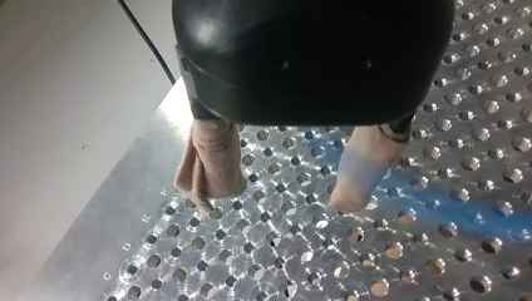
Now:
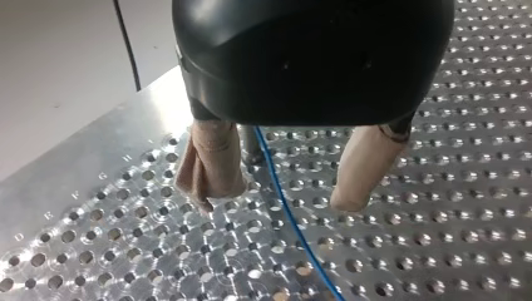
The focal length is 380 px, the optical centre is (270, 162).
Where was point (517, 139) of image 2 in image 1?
out of view
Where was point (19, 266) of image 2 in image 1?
out of view
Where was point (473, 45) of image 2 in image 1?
out of view
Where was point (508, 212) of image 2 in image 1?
out of view
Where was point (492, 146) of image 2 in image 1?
out of view
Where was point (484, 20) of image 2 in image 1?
out of view
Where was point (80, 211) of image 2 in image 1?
[156, 232]
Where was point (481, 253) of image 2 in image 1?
out of view
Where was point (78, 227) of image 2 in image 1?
[160, 248]
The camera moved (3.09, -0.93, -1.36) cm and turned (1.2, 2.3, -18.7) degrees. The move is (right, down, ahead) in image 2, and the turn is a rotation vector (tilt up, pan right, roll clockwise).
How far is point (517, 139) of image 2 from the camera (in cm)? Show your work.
Match in image 1: out of view, so can't triangulate
Estimated depth ≈ 27.0 cm
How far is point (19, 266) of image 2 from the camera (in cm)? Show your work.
Match in image 1: out of view, so can't triangulate
Estimated depth ≈ 22.5 cm
